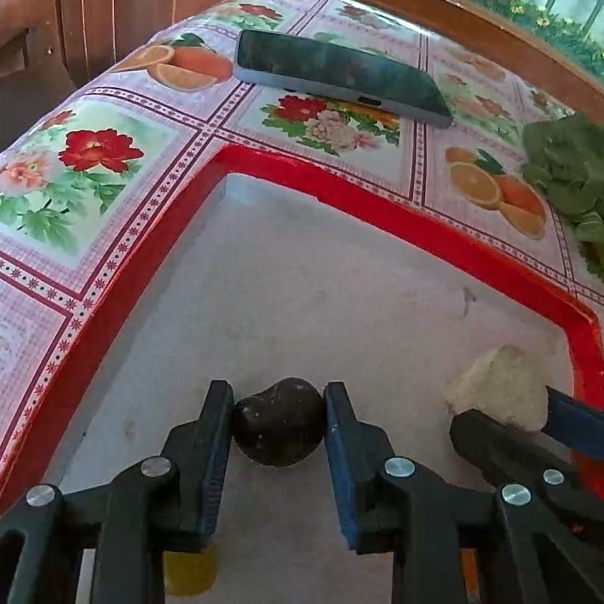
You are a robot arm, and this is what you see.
From the image, the width of the dark heart-shaped plum @ (280,424) is estimated at 0.028 meters.
Along the camera's viewing axis, the small orange @ (471,181) is 0.231 meters out.
In the real scene, the small orange @ (471,181) and the dark heart-shaped plum @ (280,424) are separated by 0.210 meters, point to point.
